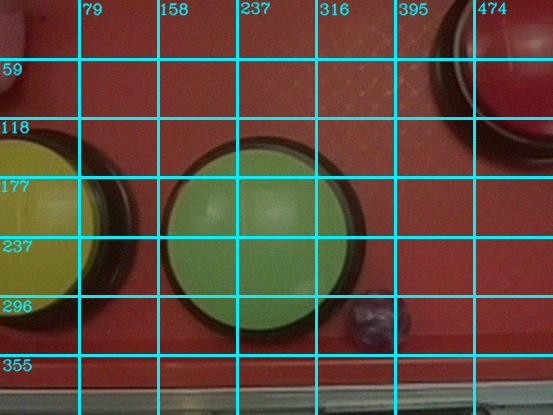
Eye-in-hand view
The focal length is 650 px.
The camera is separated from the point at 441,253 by 11 inches.
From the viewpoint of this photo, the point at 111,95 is 12 inches away.
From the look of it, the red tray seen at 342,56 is 12 inches from the camera.
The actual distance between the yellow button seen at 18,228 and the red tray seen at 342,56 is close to 6 inches.
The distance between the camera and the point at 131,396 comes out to 11 inches.
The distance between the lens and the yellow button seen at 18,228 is 11 inches.
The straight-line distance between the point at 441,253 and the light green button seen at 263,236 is 3 inches.
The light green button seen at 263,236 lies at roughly 10 inches from the camera.
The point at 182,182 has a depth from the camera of 11 inches.
